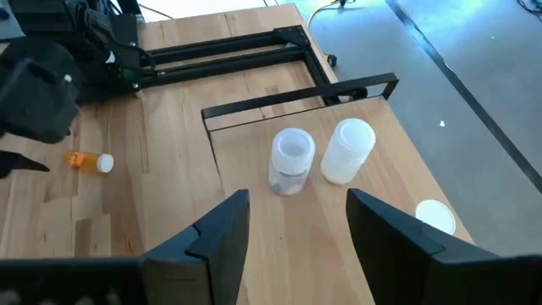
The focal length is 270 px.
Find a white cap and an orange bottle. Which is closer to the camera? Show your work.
White cap: at (434, 213), depth ~ 18.1 cm
Orange bottle: at (91, 162), depth ~ 40.9 cm
Depths: 18.1 < 40.9
Closer: white cap
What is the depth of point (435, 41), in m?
1.910
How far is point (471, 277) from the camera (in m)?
0.048
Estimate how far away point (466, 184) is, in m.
1.369
